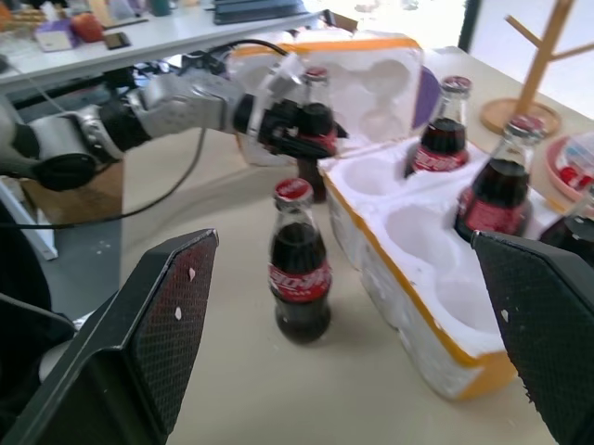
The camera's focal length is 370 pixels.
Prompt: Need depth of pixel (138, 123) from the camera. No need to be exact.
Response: Somewhere near 42 cm.

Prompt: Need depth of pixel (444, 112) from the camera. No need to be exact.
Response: Somewhere near 37 cm.

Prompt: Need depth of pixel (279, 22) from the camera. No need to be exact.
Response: Somewhere near 122 cm.

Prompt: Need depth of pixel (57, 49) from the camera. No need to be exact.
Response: Somewhere near 113 cm.

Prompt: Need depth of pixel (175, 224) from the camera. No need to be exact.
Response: Somewhere near 49 cm.

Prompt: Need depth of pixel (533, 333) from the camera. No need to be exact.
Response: Somewhere near 7 cm.

